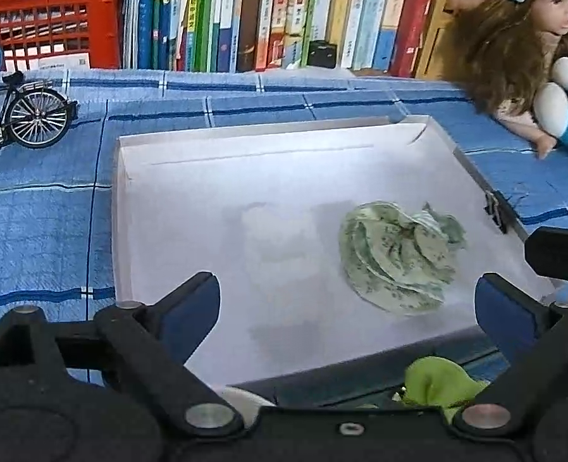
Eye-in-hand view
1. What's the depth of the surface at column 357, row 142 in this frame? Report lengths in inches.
Depth: 17.1 inches.
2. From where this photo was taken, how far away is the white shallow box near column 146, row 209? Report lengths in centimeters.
It's 36.0 centimeters away.
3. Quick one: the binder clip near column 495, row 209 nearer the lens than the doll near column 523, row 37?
Yes.
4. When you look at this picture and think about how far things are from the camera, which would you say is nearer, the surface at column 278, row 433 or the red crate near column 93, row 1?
The surface at column 278, row 433 is closer to the camera.
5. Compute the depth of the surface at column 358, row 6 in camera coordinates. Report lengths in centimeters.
I'd estimate 52.9 centimeters.
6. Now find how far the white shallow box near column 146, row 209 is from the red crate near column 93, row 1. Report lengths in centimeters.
21.9 centimeters or so.
